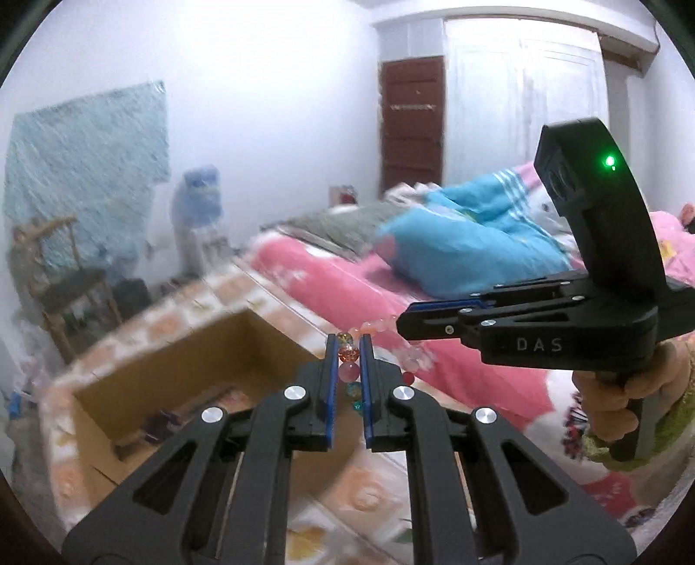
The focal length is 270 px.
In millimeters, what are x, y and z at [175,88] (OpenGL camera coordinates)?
(-1195, 1291, -1191)

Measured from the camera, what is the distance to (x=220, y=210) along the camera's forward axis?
64.95 inches

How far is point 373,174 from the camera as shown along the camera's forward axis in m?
3.017

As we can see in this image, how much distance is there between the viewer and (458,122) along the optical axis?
2.226 meters

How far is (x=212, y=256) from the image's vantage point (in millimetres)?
1680

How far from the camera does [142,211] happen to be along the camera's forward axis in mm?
1357

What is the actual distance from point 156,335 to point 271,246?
412mm

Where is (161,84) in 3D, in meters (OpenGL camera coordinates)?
(-1.263, 1.291, -1.102)

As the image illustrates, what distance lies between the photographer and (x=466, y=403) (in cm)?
34.4

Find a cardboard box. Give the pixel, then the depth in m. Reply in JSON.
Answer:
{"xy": [174, 374], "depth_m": 0.291}

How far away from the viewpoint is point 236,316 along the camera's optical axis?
0.352m

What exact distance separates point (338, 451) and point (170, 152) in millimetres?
1950

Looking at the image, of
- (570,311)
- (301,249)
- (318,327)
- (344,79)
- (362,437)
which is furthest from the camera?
(344,79)

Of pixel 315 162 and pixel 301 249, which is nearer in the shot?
pixel 301 249

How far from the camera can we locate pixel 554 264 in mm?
460

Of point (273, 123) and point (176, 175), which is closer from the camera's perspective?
point (176, 175)

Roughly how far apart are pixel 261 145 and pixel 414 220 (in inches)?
71.94

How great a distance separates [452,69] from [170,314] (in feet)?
9.958
